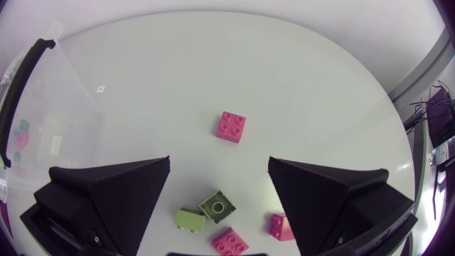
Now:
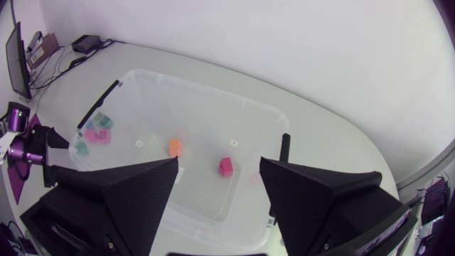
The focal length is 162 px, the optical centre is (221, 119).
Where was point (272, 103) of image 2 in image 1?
[153, 29]
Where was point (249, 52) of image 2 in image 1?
out of view
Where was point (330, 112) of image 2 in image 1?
[247, 14]
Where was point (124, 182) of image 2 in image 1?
on the gripper
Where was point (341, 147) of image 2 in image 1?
[271, 47]
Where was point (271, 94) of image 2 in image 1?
[154, 22]
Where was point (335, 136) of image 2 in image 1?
[256, 36]
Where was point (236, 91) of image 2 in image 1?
[114, 37]
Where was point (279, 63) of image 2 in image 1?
out of view
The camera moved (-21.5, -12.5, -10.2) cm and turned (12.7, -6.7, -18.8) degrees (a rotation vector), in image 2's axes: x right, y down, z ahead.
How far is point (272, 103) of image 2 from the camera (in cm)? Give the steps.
Match in image 1: (153, 29)
Lens distortion: too large to triangulate
Depth by eye ≈ 48.2 cm
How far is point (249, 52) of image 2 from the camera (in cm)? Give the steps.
Match in image 1: out of view, so can't triangulate
Depth by eye ≈ 49.6 cm
